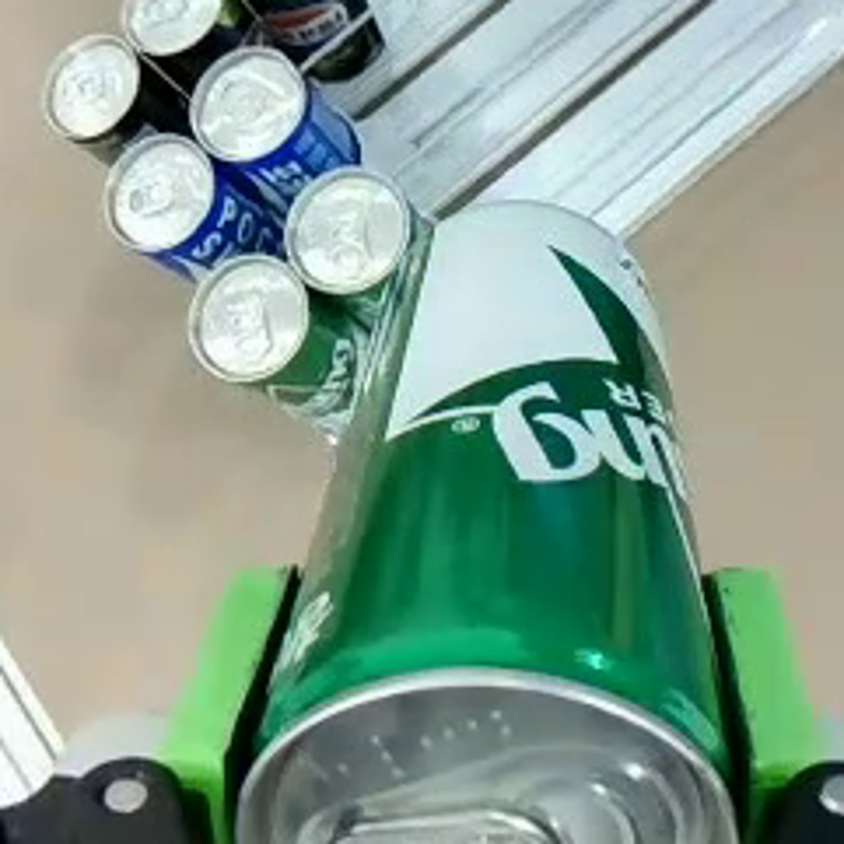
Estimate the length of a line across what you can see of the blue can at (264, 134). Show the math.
True size ≈ 4.6 cm
Endpoints: (231, 167), (311, 88)
Size in pixels = √((311 - 231)² + (167 - 88)²) = 112 px
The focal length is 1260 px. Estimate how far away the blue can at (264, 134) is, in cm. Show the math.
Depth = focal length · true size / size in pixels = 1260 · 4.6 / 112 = 51.8 cm
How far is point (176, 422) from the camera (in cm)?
64.5
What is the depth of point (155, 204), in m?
0.52
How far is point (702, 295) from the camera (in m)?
0.60
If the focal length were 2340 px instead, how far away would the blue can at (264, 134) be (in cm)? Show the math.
Depth = focal length · true size / size in pixels = 2340 · 4.6 / 112 = 96.1 cm
